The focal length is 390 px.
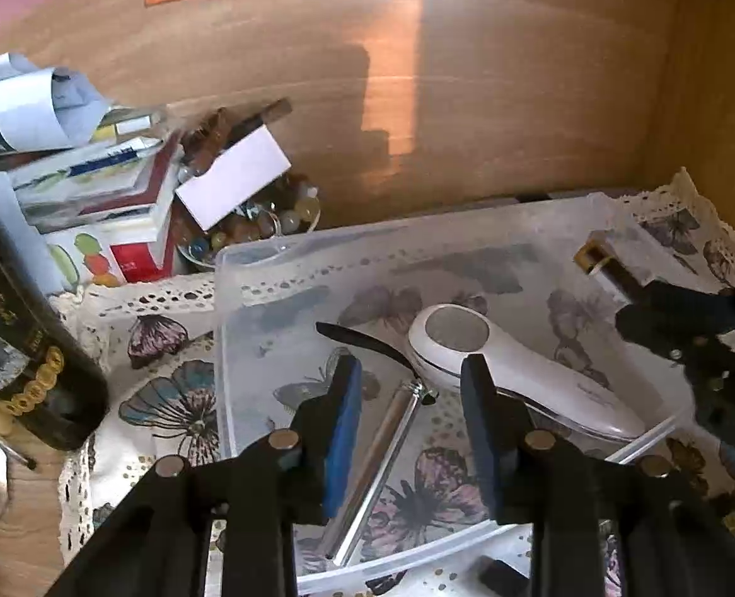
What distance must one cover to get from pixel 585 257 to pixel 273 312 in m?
0.19

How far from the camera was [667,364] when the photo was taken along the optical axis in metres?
0.21

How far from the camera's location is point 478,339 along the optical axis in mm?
192

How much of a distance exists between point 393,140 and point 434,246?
0.326 ft

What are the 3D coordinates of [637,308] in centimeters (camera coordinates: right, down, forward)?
(12.5, 0.7, 14.9)

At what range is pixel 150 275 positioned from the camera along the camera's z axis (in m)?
0.21

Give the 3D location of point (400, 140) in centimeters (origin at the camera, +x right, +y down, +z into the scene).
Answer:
(2.6, -13.4, 31.0)

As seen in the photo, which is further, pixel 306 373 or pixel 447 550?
pixel 306 373

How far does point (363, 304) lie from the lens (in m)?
0.26

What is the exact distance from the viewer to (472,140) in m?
0.33

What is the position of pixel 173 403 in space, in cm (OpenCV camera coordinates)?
(-11.1, 6.0, 19.4)

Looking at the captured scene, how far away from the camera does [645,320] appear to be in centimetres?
14.5

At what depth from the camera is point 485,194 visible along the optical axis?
0.37 m

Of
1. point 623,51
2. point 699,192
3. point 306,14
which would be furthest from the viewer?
point 699,192

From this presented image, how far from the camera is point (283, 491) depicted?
7.0 centimetres

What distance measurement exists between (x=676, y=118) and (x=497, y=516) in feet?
1.53

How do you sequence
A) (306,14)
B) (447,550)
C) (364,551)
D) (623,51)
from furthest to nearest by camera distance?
1. (623,51)
2. (306,14)
3. (364,551)
4. (447,550)

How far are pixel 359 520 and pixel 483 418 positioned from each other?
10.7cm

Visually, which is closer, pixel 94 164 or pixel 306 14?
pixel 94 164

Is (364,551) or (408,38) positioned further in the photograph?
(408,38)

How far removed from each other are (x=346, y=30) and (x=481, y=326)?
226 mm

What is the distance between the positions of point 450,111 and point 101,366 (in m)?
0.34

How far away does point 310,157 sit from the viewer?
0.30 meters
